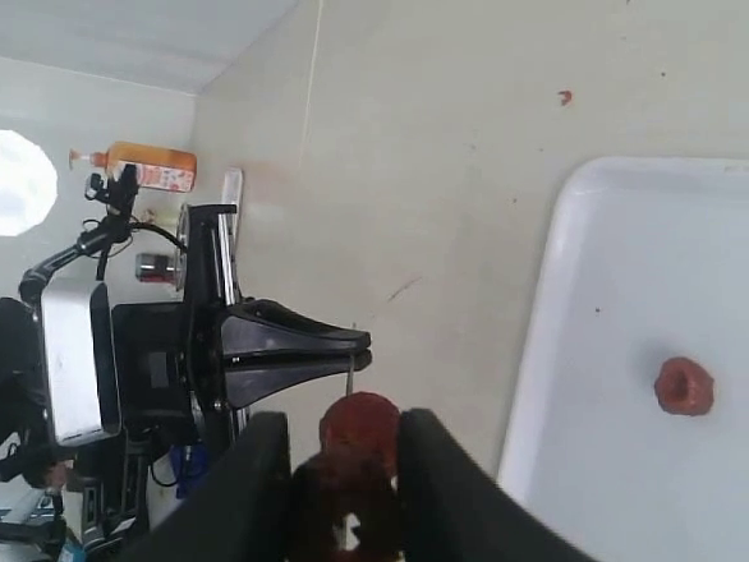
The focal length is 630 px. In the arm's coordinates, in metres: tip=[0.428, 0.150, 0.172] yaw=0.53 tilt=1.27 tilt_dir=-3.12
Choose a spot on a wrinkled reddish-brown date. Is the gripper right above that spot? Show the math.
Wrinkled reddish-brown date: pixel (340, 538)
Where the gripper would land: (346, 458)
Offset right in the picture ≈ 0.009 m
Offset up in the picture ≈ -0.012 m
Picture right, in the arm's axes = (cos(yaw), sin(yaw)) = (cos(0.53), sin(0.53)) = (0.863, 0.506)
Picture up, in the arm's axes = (-sin(yaw), cos(yaw)) = (-0.506, 0.863)
Move = offset right × picture right + offset up × picture up = 0.009 × (0.863, 0.506) + (-0.012) × (-0.506, 0.863) = (0.014, -0.006) m
Target = tip + move = (0.428, 0.150) + (0.014, -0.006) = (0.442, 0.144) m
Length of the move = √(0.014² + (-0.006)²) = 0.015 m
Lined up (within 0.02 m)? 0.015 < 0.02, so yes
